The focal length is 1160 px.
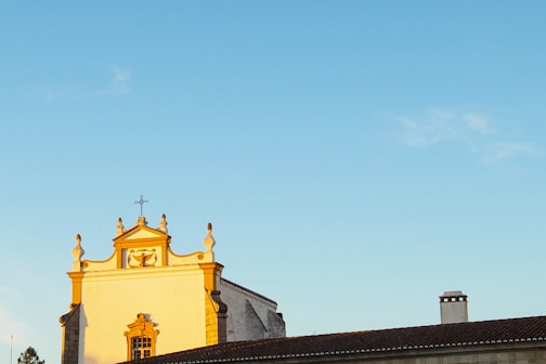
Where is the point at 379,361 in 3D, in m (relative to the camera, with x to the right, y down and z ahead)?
(3.08, 5.21, 33.86)

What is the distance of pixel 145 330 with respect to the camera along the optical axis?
51100mm

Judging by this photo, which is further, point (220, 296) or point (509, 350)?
point (220, 296)

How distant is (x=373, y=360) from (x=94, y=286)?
2197cm

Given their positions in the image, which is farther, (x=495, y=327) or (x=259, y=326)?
(x=259, y=326)

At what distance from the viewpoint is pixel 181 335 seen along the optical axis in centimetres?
5090

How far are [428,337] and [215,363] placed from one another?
6684mm

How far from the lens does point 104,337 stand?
5148cm

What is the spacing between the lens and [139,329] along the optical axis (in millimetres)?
51168

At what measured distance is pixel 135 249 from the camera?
53506mm

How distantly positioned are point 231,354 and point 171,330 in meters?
14.3

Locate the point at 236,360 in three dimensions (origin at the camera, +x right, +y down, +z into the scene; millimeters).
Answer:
(-1125, 5547, 35913)

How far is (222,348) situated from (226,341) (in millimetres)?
10968

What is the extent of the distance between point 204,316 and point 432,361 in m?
19.3

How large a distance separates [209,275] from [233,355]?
14868 mm

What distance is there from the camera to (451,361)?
33001 millimetres

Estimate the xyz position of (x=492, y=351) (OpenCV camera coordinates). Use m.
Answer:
(6.01, 4.68, 32.40)

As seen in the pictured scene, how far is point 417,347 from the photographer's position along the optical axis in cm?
3324

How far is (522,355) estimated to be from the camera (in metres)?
32.0

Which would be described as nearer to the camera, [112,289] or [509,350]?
[509,350]

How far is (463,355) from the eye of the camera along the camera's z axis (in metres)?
32.8
